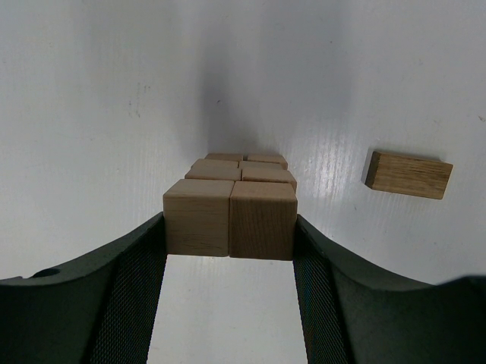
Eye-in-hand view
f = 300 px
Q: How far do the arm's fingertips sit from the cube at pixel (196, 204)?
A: 0.023 meters.
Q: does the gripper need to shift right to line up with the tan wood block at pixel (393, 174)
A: Yep.
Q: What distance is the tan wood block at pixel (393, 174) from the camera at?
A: 0.232 meters.
